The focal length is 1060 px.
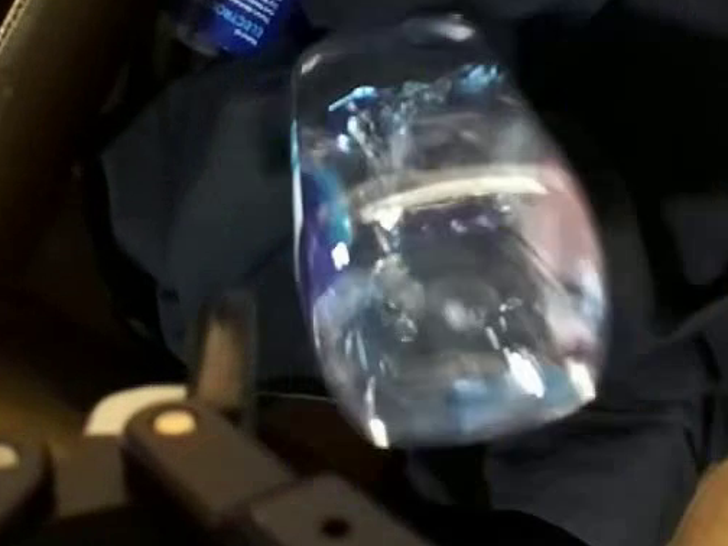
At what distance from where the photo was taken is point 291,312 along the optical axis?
0.445 m

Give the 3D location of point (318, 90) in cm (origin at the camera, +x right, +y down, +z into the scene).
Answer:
(-1.7, -6.6, 37.7)

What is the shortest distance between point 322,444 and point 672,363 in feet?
0.601

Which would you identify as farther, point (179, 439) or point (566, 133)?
point (566, 133)

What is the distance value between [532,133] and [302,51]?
10.0 cm

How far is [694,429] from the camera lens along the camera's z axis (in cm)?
43.5

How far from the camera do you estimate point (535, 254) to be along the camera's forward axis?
35.6 centimetres

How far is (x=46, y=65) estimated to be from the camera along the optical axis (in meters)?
0.373

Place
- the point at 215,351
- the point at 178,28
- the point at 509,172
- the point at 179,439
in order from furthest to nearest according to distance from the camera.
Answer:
1. the point at 178,28
2. the point at 509,172
3. the point at 215,351
4. the point at 179,439

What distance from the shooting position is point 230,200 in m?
0.406

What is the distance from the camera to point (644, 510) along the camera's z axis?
445mm

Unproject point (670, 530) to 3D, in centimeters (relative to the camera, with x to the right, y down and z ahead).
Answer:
(12.9, 10.9, 45.6)

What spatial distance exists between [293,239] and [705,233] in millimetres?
161

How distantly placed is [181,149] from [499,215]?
0.137 metres

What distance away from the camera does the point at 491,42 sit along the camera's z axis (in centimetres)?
38.3

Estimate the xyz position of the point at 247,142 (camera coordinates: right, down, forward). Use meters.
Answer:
(-0.044, -0.050, 0.398)

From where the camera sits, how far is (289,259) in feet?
1.369

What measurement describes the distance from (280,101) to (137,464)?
0.295m

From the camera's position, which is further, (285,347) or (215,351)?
(285,347)

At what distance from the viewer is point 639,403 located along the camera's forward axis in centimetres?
43.6

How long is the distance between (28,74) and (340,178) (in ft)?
0.373

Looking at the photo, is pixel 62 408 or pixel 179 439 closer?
pixel 179 439

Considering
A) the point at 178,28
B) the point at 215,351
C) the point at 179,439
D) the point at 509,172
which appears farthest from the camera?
the point at 178,28
